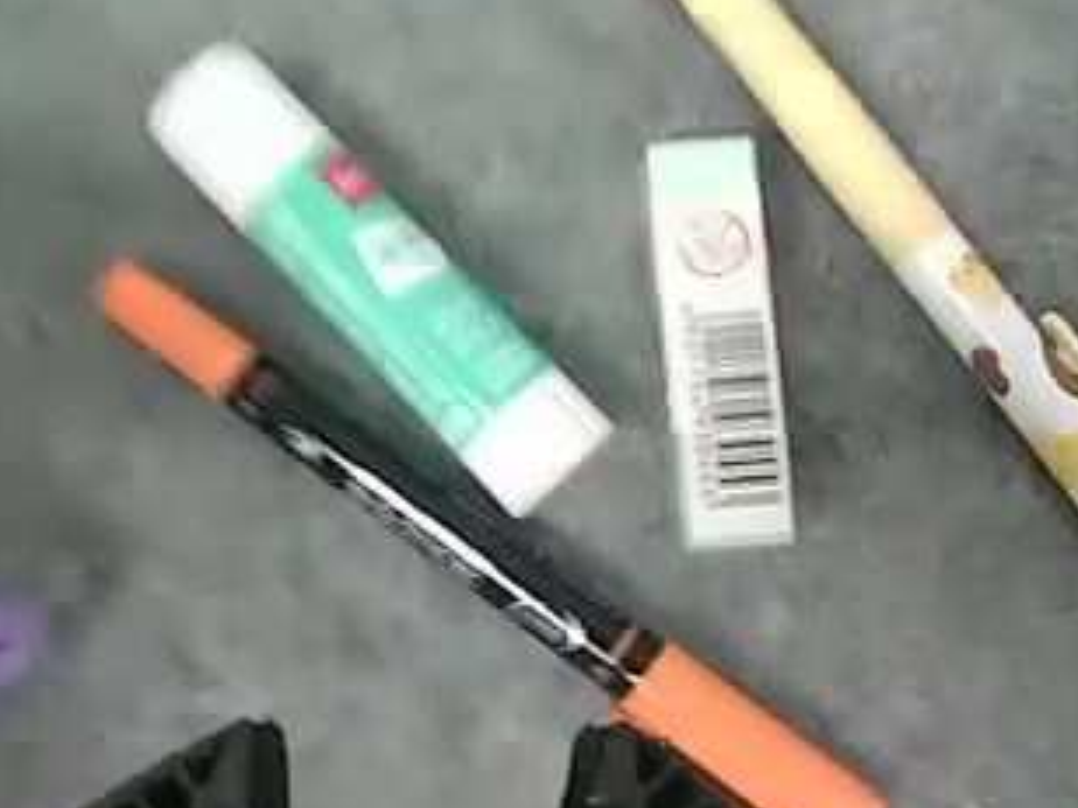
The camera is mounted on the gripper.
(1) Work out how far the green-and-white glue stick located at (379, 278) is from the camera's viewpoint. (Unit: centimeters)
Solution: about 22 centimeters
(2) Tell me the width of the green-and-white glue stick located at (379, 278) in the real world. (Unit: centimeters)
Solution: about 2 centimeters
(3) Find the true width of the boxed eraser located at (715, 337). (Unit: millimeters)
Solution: about 16 millimeters
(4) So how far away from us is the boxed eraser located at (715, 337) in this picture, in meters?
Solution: about 0.22 meters
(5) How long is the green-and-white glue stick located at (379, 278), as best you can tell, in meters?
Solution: about 0.08 meters
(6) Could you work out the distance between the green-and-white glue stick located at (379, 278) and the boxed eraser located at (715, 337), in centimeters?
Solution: about 5 centimeters
